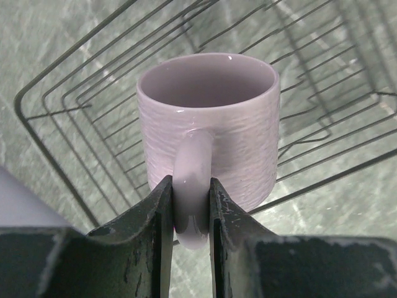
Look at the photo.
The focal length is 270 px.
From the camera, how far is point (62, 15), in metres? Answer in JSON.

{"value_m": 0.392}

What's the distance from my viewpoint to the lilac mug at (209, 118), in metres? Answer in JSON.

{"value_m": 0.150}

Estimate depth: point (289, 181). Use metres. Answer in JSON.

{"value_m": 0.398}

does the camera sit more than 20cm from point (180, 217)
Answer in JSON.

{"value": false}

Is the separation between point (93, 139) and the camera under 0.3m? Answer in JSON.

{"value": false}

